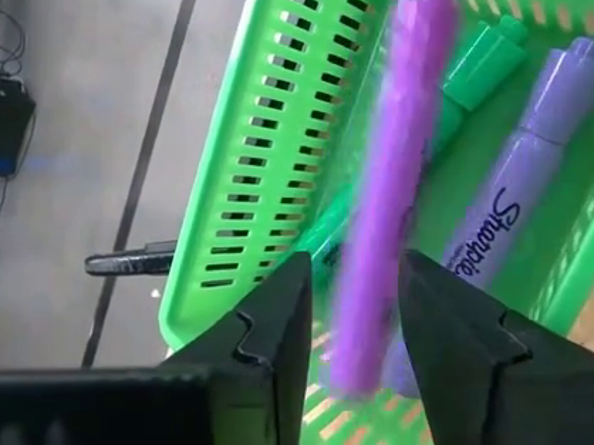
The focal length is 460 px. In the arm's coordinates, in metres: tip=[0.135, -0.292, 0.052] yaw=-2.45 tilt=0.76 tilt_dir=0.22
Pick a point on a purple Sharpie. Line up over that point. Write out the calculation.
Purple Sharpie: pixel (510, 186)
Spot straight below the gripper: (445, 243)
Error right in the image ≈ 0.020 m
Error up in the image ≈ 0.019 m
Image right, in the arm's axes = (cos(yaw), sin(yaw)) = (cos(-2.45), sin(-2.45)) = (-0.770, -0.638)
Image up, in the arm's axes = (-sin(yaw), cos(yaw)) = (0.638, -0.770)
Move = error right × image right + error up × image up = 0.020 × (-0.770, -0.638) + 0.019 × (0.638, -0.770) = (-0.003, -0.027) m
New position = tip + move = (0.135, -0.292) + (-0.003, -0.027) = (0.132, -0.319) m
Length of the move = √((-0.003)² + (-0.027)²) = 0.027 m
Already lined up (within 0.02 m)? 0.027 ≥ 0.02, so no
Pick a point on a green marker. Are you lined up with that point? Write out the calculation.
Green marker: pixel (476, 68)
Spot straight below the gripper: (445, 243)
Error right in the image ≈ 0.008 m
Error up in the image ≈ 0.055 m
Image right, in the arm's axes = (cos(yaw), sin(yaw)) = (cos(-2.45), sin(-2.45)) = (-0.770, -0.638)
Image up, in the arm's axes = (-sin(yaw), cos(yaw)) = (0.638, -0.770)
Move = error right × image right + error up × image up = 0.008 × (-0.770, -0.638) + 0.055 × (0.638, -0.770) = (0.029, -0.047) m
New position = tip + move = (0.135, -0.292) + (0.029, -0.047) = (0.164, -0.339) m
Length of the move = √(0.029² + (-0.047)²) = 0.055 m
Lined up (within 0.02 m)? 0.055 ≥ 0.02, so no
